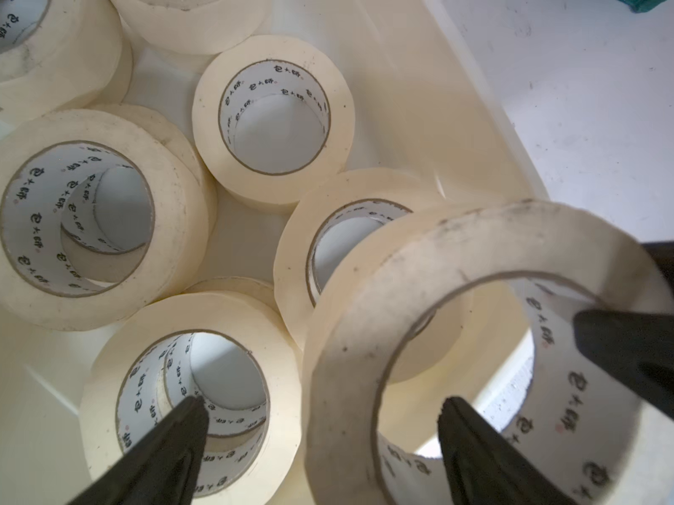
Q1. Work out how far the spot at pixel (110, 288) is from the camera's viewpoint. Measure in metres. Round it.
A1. ~0.14 m

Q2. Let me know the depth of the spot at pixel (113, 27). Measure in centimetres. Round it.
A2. ~18 cm

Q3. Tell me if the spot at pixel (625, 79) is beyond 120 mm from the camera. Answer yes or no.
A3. yes

